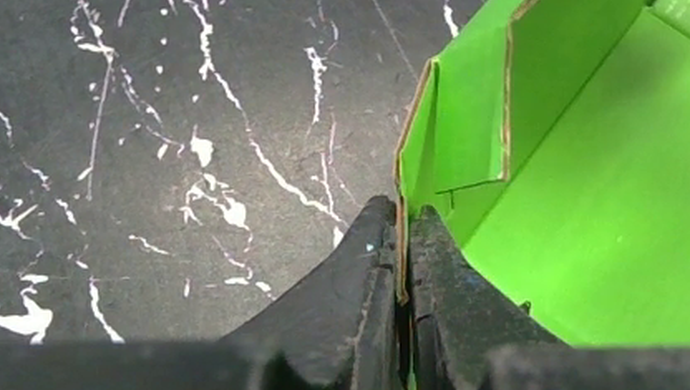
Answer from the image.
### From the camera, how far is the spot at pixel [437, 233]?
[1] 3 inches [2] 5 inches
[2] 5 inches

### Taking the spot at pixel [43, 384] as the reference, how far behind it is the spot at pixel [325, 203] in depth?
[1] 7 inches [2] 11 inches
[1] 7 inches

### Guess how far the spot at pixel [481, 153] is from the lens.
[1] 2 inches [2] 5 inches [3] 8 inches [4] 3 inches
[2] 5 inches

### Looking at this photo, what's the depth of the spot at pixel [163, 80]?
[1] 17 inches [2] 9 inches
[2] 9 inches

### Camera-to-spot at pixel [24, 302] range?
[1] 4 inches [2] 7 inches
[2] 7 inches

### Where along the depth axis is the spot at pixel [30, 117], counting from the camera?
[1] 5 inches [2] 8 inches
[2] 8 inches

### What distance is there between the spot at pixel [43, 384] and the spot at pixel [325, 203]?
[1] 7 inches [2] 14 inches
[1] 7 inches

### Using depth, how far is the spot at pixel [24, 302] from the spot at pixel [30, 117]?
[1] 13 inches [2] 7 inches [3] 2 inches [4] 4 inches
[3] 2 inches

